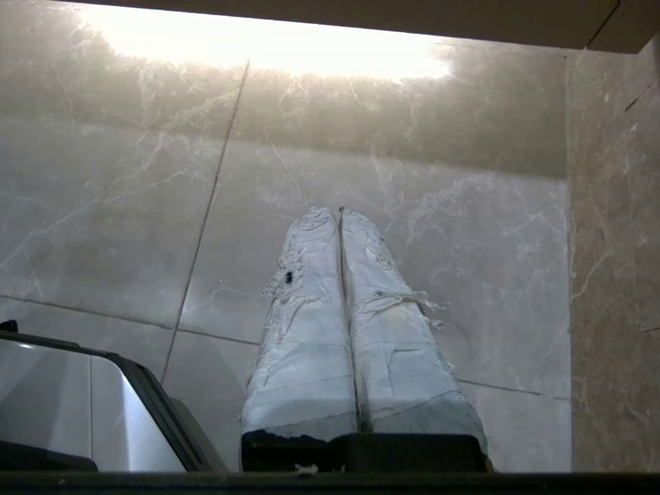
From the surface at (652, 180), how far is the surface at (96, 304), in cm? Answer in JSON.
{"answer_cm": 75.5}
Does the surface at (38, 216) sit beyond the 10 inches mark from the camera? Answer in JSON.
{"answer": true}
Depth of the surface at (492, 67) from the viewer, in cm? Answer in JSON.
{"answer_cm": 80.4}
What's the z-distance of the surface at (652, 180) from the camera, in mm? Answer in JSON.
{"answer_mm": 535}
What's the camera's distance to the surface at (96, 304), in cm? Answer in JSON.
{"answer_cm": 65.2}
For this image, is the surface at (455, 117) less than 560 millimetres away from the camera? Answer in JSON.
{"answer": false}
